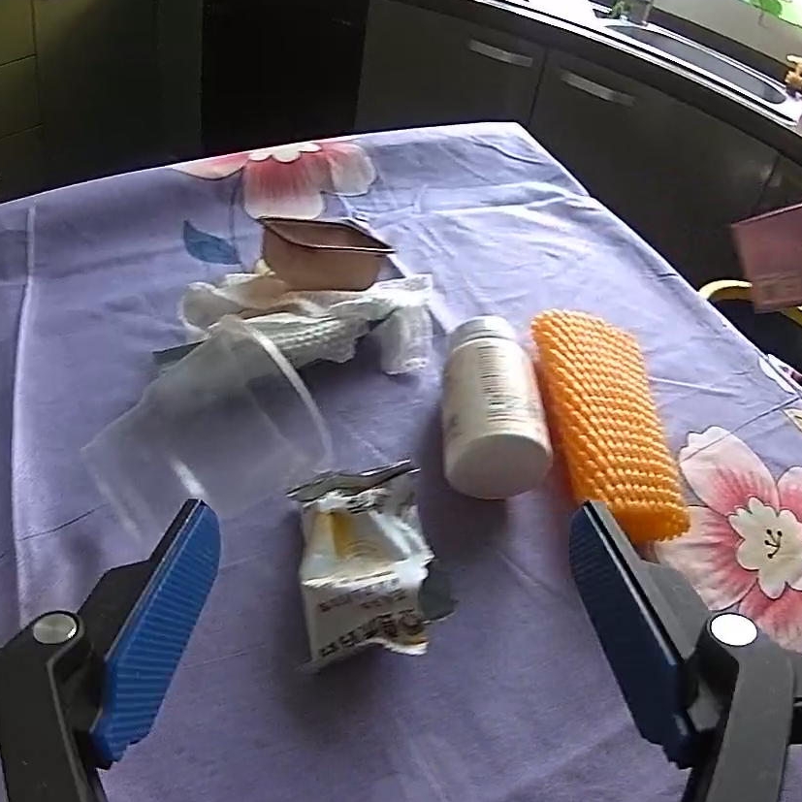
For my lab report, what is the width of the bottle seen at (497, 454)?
44 millimeters
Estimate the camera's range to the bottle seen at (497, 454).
248 millimeters
